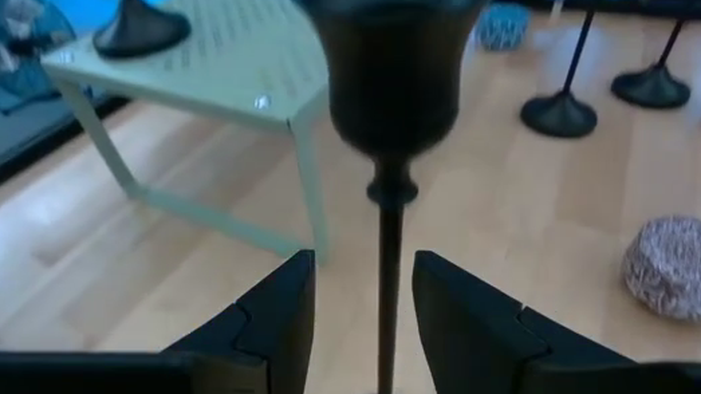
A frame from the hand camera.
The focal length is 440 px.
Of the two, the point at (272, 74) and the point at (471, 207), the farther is the point at (471, 207).
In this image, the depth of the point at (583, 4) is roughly 0.64 m.
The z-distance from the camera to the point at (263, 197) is 0.38 m.
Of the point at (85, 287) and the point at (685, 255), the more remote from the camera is the point at (85, 287).
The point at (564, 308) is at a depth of 0.29 m.
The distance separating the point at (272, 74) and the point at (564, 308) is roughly 0.24 m.
